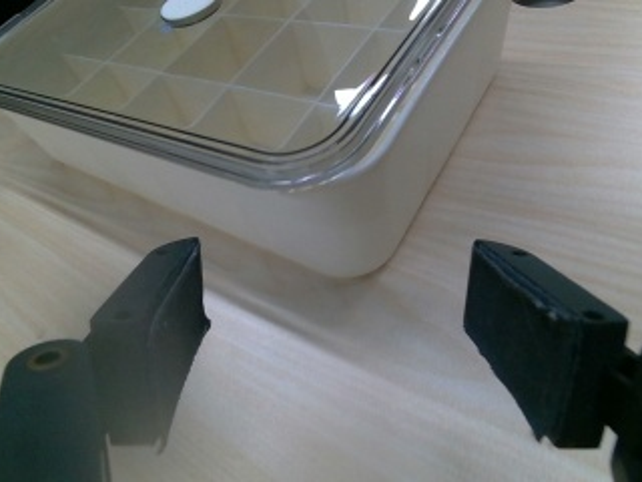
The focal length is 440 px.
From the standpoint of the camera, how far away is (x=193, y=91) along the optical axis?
0.252m

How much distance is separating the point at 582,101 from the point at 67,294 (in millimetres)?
304

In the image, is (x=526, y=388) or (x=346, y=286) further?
(x=346, y=286)

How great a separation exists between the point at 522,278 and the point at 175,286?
66 mm

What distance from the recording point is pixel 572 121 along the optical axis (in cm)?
23.5

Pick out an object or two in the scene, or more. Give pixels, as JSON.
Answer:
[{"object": "lid", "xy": [223, 81]}]

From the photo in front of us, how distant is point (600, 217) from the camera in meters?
0.199

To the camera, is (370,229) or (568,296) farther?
(370,229)

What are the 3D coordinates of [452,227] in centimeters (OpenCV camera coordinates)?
(6.2, -0.6, 21.2)

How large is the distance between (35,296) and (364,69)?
228mm

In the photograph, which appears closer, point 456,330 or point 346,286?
point 456,330

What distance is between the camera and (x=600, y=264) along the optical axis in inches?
7.35

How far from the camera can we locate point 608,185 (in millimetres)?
208

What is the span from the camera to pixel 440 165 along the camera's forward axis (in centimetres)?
22.5

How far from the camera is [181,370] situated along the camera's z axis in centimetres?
8.3

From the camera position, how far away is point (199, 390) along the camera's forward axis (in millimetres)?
190

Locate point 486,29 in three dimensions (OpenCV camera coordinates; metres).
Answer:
(0.078, -0.100, 0.210)

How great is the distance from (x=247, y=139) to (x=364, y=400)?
5.91 inches
